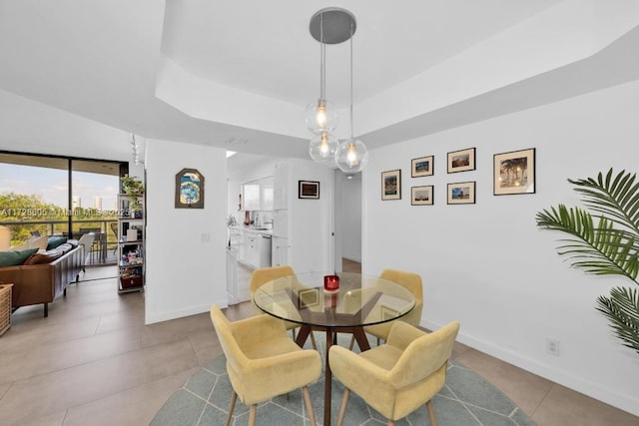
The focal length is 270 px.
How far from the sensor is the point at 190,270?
3.59 m

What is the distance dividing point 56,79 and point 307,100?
2080 mm

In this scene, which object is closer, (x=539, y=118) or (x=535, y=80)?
(x=535, y=80)

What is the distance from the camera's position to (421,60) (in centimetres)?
227

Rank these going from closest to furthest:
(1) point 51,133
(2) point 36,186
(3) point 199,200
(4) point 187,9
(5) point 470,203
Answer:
(4) point 187,9 < (5) point 470,203 < (3) point 199,200 < (1) point 51,133 < (2) point 36,186

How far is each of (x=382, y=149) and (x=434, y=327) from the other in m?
2.31

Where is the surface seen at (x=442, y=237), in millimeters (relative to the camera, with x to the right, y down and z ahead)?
(1370, 277, 3010)

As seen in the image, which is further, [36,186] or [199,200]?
[36,186]

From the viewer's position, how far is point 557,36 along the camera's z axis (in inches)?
66.8

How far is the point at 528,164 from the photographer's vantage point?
7.68 ft

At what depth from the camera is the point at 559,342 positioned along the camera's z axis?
218 cm

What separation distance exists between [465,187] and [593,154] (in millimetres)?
958

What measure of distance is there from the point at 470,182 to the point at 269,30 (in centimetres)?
229

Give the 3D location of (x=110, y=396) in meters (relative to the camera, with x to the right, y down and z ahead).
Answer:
(-1.54, 1.35, 1.99)

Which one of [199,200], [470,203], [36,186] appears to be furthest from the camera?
[36,186]

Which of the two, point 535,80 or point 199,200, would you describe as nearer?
point 535,80

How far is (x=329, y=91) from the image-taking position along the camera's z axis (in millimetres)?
2793

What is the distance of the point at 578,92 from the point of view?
6.65ft

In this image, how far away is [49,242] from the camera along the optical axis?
488cm

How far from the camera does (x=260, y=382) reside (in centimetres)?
136

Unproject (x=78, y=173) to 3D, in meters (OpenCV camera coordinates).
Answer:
(-5.56, -0.92, 6.25)

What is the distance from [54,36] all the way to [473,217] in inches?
134

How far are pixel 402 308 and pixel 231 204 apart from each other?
7.32 metres
